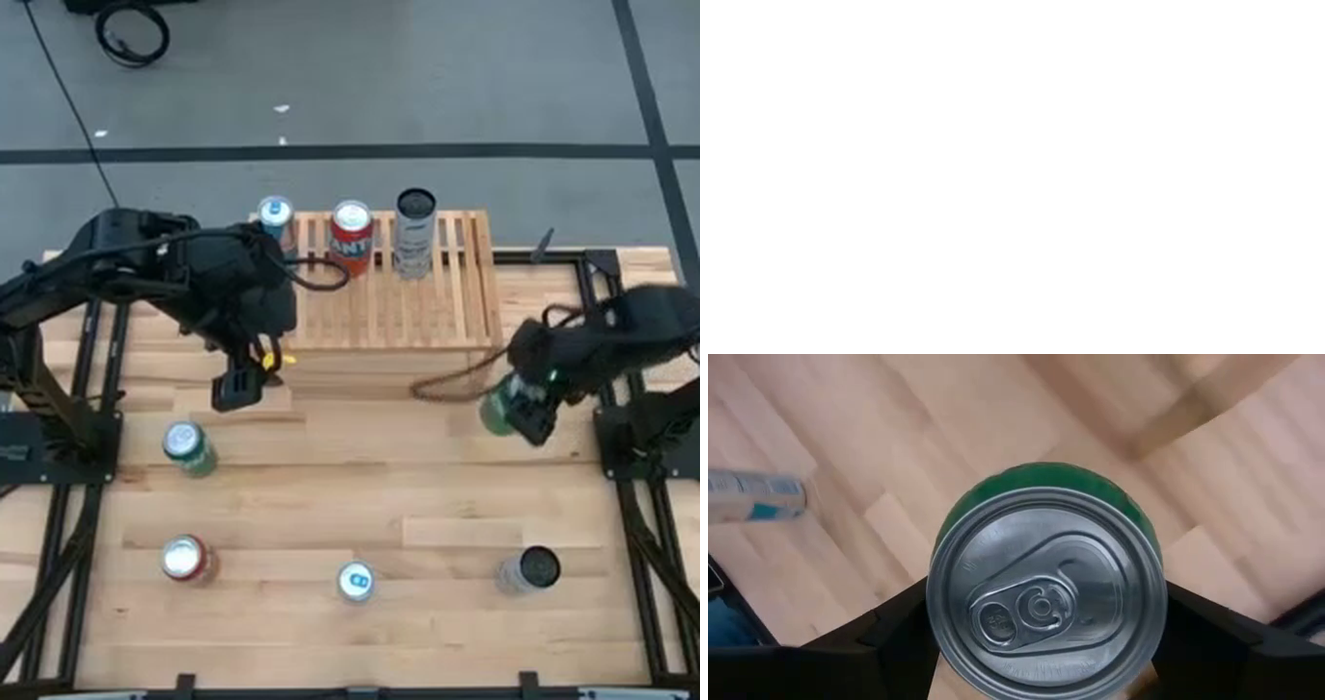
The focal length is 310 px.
distance camera the green aluminium can seen at 1045,594
No need to be exact.
Answer:
about 8cm
Tell me the distance between the camera and the spot at 906,484. No need to be exact.
Answer:
about 35cm
Let me know the depth of the spot at 952,447. No need to be exact.
Answer:
about 34cm
What's the distance from my viewpoint to the spot at 1200,639? No need to be exact.
Answer:
about 7cm
For this image, determine the depth of the spot at 1001,532. No need to be exact.
Answer:
about 8cm
How far is the spot at 1206,535 from where the picture was taken? No need to be exact.
Answer:
about 30cm
Which sits in front relative to the camera, the spot at 1030,496 or the spot at 766,475?
Answer:
the spot at 1030,496
